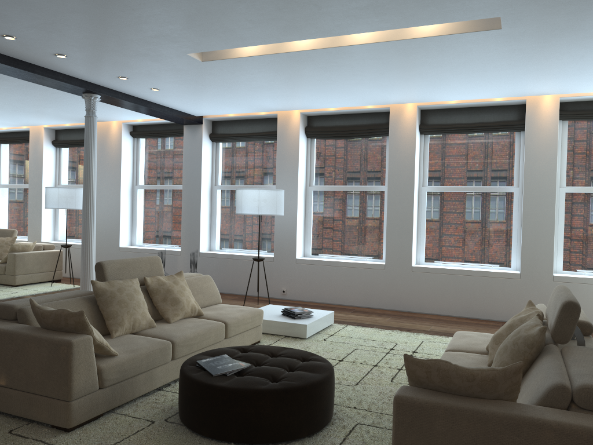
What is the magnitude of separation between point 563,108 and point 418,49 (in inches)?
125

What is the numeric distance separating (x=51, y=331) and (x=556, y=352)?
3.02 metres

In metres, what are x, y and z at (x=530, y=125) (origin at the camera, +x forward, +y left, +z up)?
(6.84, -3.11, 1.29)

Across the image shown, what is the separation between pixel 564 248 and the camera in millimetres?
6979

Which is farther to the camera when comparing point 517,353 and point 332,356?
point 332,356

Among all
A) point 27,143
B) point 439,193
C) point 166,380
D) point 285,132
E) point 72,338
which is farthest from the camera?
point 27,143

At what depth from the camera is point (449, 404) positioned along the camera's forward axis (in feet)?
7.31

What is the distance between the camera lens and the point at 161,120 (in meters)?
9.26

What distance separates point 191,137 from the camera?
8985 millimetres

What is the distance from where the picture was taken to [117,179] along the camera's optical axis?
9662mm

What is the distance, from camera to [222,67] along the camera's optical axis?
18.8 ft

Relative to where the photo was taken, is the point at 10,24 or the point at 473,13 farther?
the point at 10,24

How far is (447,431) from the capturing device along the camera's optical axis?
2216 millimetres

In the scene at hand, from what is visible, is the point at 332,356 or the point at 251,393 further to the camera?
the point at 332,356

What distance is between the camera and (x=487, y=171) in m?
7.40

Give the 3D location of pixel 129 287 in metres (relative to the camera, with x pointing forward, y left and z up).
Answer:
(4.29, 1.40, -0.54)

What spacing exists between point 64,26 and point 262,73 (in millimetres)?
2145

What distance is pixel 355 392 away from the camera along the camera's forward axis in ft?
13.0

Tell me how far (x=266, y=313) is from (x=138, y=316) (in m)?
2.18

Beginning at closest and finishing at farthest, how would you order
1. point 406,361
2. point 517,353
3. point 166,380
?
point 406,361
point 517,353
point 166,380

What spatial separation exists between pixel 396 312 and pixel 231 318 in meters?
3.34

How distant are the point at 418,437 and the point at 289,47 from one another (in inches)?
156

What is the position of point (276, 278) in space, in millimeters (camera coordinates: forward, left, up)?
(8342, 325, -908)
